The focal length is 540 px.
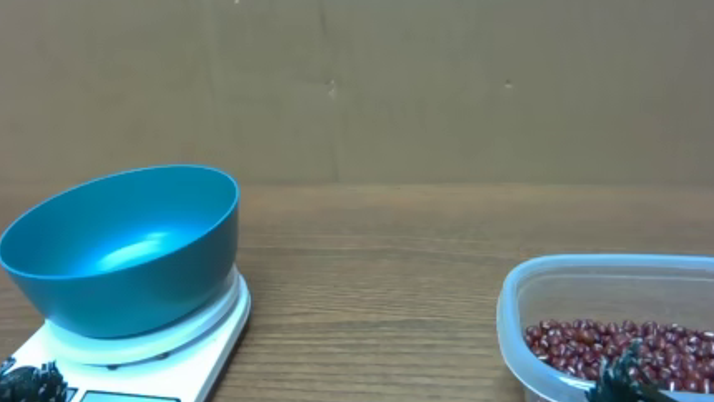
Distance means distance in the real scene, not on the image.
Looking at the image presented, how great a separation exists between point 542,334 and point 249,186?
1.424 ft

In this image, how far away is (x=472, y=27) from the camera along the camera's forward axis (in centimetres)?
55.2

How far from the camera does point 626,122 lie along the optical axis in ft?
1.833

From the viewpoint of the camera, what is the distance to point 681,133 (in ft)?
1.812

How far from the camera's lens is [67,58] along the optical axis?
2.171ft

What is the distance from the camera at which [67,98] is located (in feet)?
2.252

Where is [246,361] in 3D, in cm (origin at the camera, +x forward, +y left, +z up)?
(37.7, 7.8, -11.3)

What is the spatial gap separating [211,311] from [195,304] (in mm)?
17

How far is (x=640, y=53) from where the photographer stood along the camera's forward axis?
0.530 meters

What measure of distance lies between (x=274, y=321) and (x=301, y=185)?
0.866 feet

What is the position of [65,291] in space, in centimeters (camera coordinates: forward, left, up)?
(30.7, 17.1, -5.3)

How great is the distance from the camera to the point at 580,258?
330 millimetres

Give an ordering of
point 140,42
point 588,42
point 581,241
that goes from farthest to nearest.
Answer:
point 140,42
point 588,42
point 581,241

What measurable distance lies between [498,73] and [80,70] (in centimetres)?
50.9

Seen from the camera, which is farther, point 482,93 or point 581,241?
point 482,93

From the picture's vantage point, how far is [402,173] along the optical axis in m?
0.634

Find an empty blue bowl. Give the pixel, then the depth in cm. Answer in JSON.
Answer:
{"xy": [122, 250], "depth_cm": 44.1}

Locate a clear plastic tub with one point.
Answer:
(666, 349)

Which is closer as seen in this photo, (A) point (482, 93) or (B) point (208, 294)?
(B) point (208, 294)
